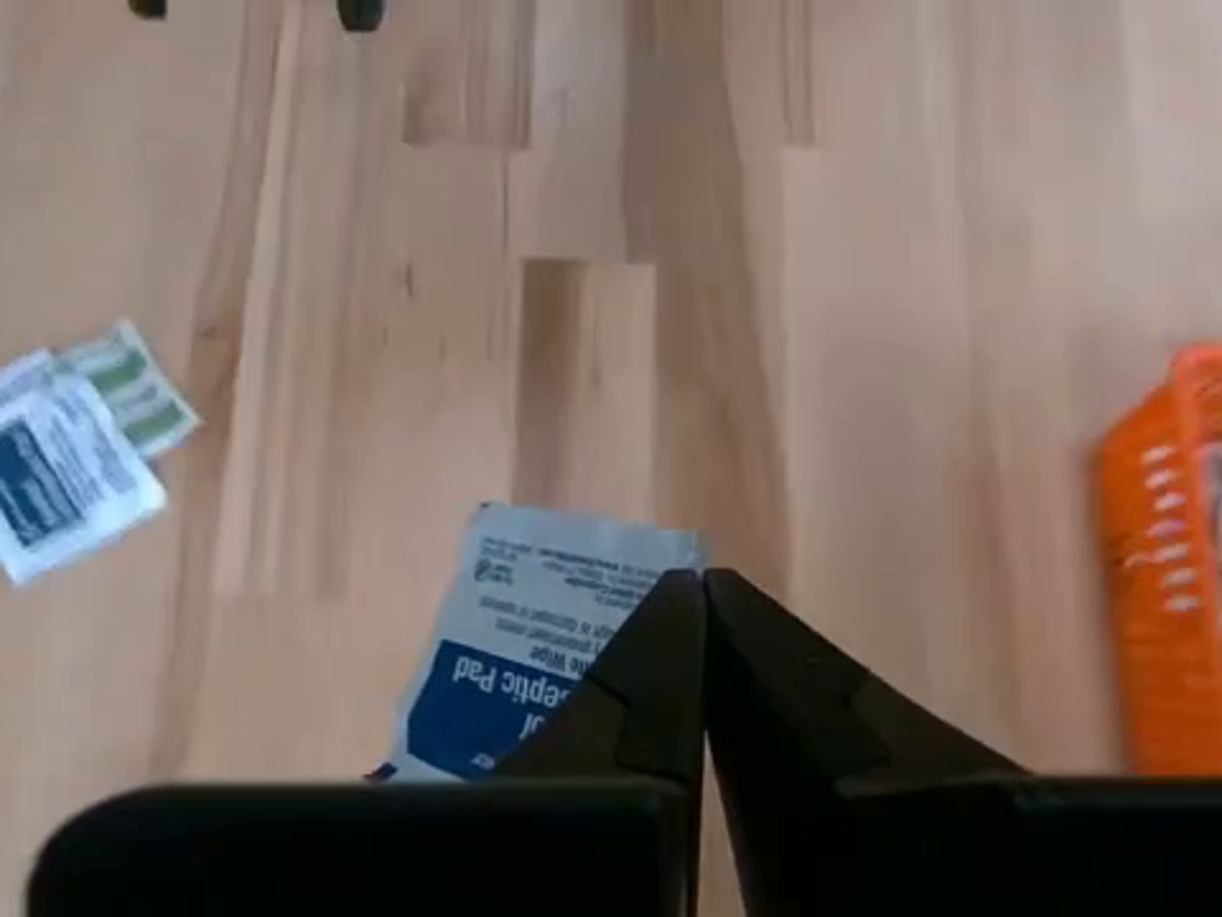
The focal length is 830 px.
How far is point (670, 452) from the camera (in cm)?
26.5
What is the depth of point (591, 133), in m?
0.29
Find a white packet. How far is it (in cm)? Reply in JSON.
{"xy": [42, 467], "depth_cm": 24.4}
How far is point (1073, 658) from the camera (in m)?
0.26
